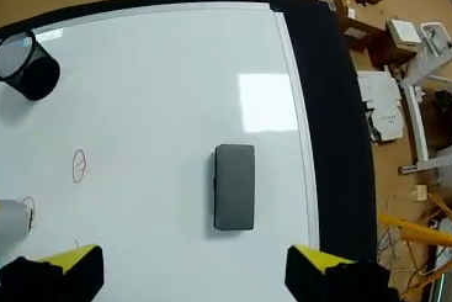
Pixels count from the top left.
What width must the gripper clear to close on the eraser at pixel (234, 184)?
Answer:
Probably around 0.053 m.
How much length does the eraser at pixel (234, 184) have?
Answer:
Probably 0.109 m.
